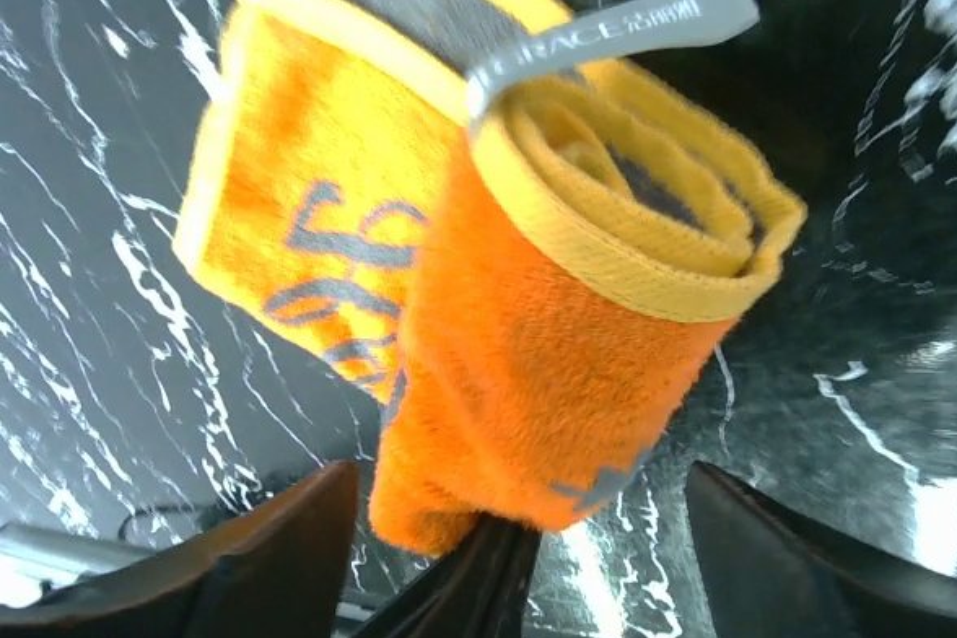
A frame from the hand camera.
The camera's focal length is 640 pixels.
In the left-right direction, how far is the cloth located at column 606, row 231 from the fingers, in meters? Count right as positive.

0.014

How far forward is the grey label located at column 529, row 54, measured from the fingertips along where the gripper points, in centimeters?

3.1

